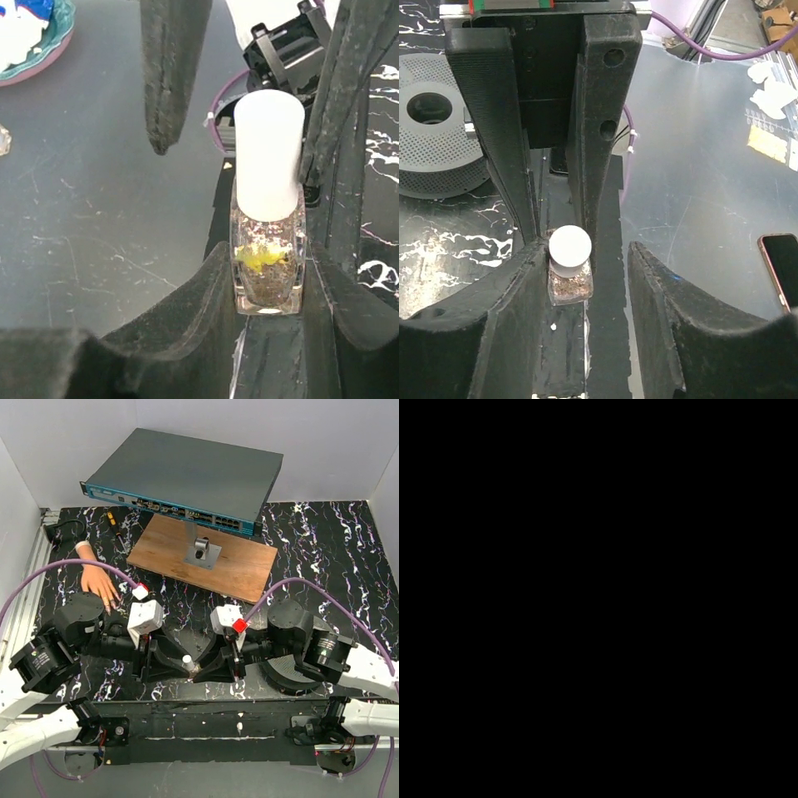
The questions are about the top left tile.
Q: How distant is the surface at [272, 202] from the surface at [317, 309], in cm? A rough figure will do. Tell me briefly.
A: The distance separating the surface at [317, 309] and the surface at [272, 202] is roughly 3 cm.
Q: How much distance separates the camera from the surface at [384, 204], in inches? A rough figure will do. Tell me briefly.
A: Measured from the camera, the surface at [384, 204] is 17 in away.
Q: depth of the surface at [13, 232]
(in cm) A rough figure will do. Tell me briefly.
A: The distance from the camera to the surface at [13, 232] is 55 cm.
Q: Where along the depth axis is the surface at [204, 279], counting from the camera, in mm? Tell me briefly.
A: From the viewpoint of this photo, the surface at [204, 279] is 105 mm away.
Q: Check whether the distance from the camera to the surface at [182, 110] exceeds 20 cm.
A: No.
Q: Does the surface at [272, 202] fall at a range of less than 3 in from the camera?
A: No.
